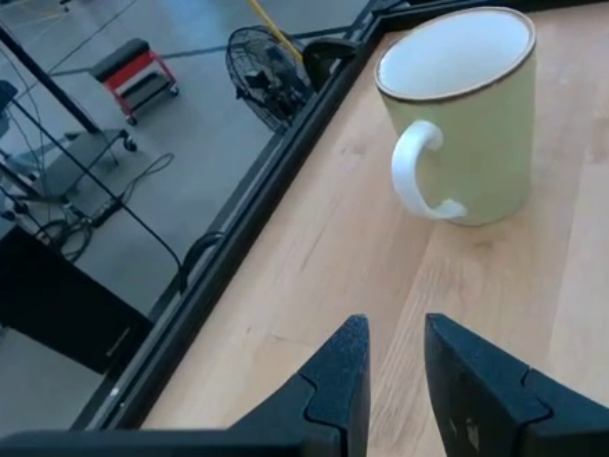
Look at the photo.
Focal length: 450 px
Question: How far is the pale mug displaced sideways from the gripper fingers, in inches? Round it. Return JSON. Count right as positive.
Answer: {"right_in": 2}

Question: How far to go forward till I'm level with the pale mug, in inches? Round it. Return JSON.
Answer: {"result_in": 6}

